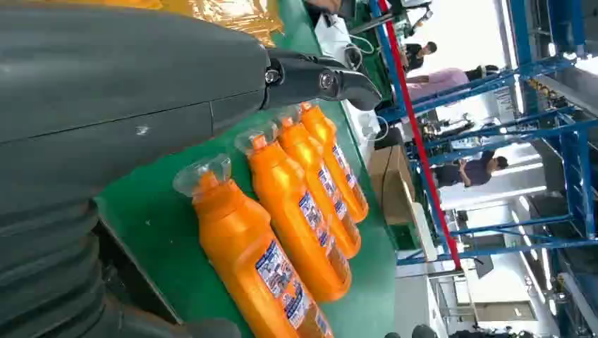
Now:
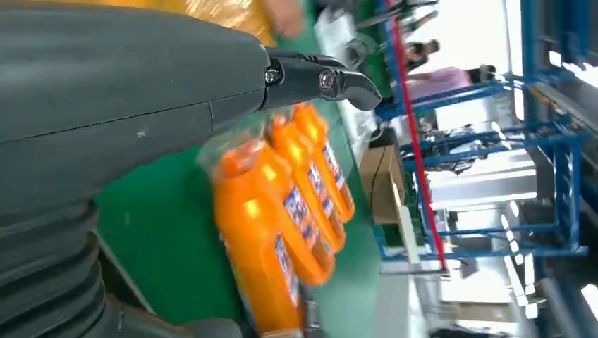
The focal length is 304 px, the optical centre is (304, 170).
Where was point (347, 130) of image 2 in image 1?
[353, 132]
